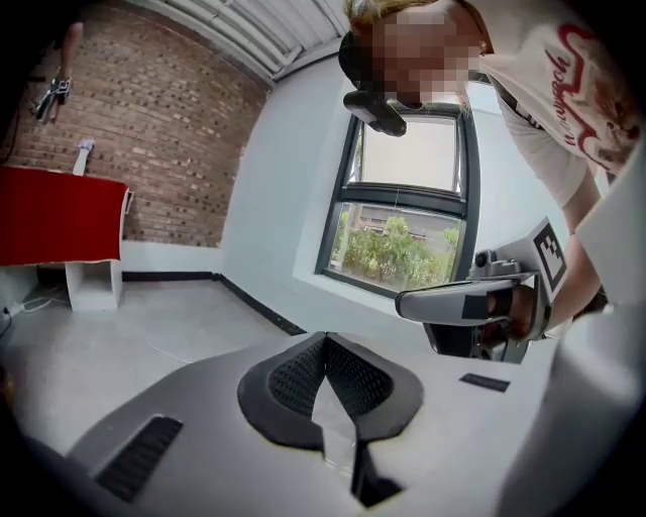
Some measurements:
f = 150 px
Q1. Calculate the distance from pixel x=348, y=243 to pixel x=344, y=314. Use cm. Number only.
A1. 62.0

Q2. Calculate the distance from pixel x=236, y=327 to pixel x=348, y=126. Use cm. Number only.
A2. 188.3

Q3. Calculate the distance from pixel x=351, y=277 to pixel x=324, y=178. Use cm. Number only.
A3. 78.6

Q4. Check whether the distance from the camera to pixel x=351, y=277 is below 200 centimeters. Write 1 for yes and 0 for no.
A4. 1

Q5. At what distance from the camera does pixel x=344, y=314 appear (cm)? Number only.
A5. 79.1

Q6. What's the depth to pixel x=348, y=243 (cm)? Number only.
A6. 123.2

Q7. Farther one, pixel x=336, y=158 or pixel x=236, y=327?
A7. pixel x=336, y=158

